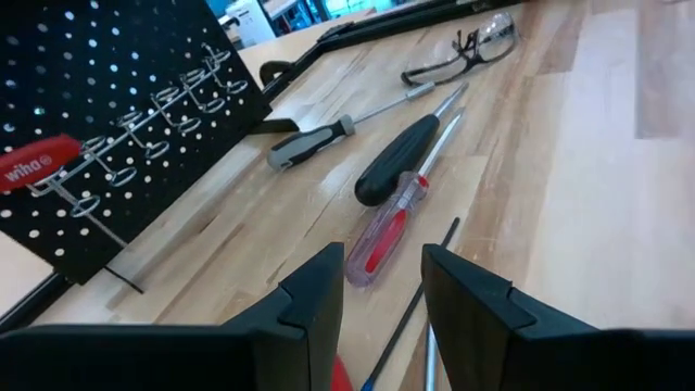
fingertip centering move for the peg board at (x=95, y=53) = left: 26 cm / up: 7 cm
left or right from the gripper to the black handle at (x=396, y=161) = right
closer_to_gripper the thin black shaft at (x=375, y=374) vs the thin silver shaft at (x=452, y=125) = the thin black shaft
lateral move to align with the black-and-grey screwdriver at (x=305, y=142) = left: 6 cm
the peg board ahead of fingertips along the tool axis = 27 cm
